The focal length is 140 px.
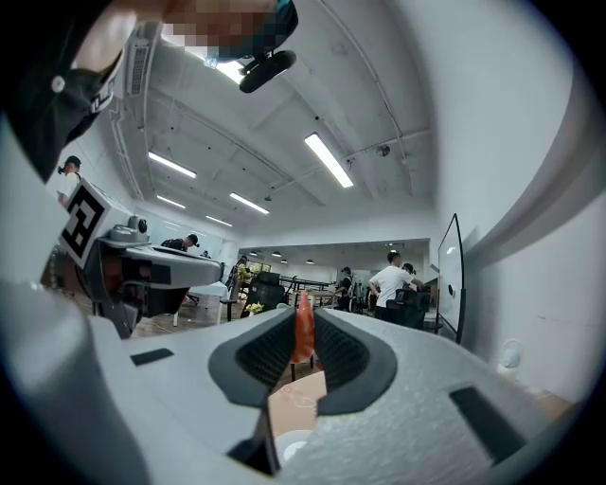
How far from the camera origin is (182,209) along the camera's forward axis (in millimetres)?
5147

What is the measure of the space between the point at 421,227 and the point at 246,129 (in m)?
3.882

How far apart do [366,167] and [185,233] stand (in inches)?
276.64

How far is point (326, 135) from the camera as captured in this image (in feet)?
6.940

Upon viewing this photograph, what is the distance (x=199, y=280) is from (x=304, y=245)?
4532 mm

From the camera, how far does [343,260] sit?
5.792 meters

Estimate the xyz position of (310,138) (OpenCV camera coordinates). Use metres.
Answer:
(0.085, -1.311, 1.626)

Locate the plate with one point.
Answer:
(290, 443)

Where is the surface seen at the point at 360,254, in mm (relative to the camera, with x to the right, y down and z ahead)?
(2332, 613, 5600)

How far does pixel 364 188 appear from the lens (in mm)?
3184

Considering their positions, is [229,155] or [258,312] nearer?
[258,312]

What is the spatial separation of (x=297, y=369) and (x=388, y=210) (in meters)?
3.418

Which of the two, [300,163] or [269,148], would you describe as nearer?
[269,148]

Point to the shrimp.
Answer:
(304, 330)

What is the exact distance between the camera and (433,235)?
7.153 ft

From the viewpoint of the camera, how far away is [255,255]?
614.1 cm

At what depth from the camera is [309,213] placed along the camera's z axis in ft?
15.558

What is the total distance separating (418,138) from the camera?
1413mm

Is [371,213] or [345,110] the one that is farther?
[371,213]
